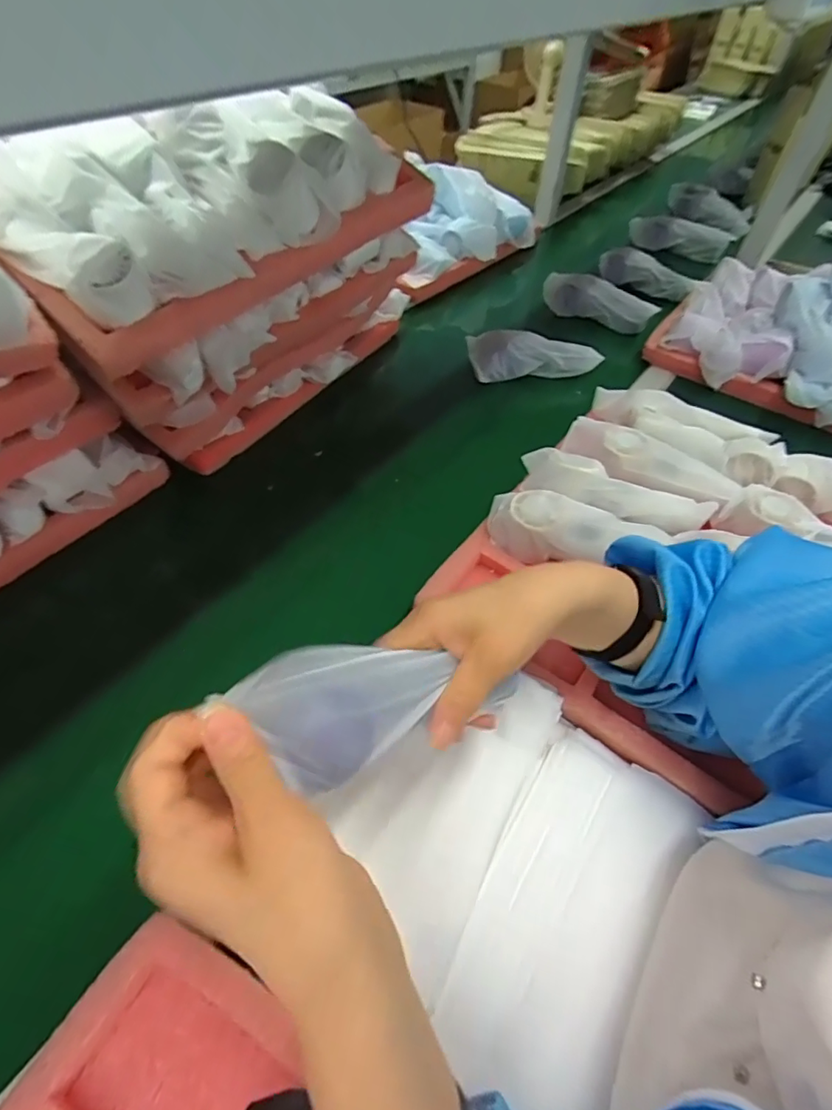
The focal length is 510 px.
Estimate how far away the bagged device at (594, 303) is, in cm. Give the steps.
Endpoints: (543, 284), (655, 315)
Real size ~ 19.8 cm
Apparent size = sqrt((655 - 543)**2 + (315 - 284)**2) = 116 px
Distance = focal length * real size / apparent size = 510 * 19.8 / 116 = 87.1 cm
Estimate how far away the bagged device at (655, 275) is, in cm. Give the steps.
Endpoints: (600, 256), (692, 291)
Real size ~ 18.7 cm
Apparent size = sqrt((692 - 600)**2 + (291 - 256)**2) = 98 px
Distance = focal length * real size / apparent size = 510 * 18.7 / 98 = 97.3 cm
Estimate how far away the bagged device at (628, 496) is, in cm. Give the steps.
Endpoints: (523, 464), (707, 521)
Real size ~ 19.8 cm
Apparent size = sqrt((707 - 523)**2 + (521 - 464)**2) = 193 px
Distance = focal length * real size / apparent size = 510 * 19.8 / 193 = 52.3 cm
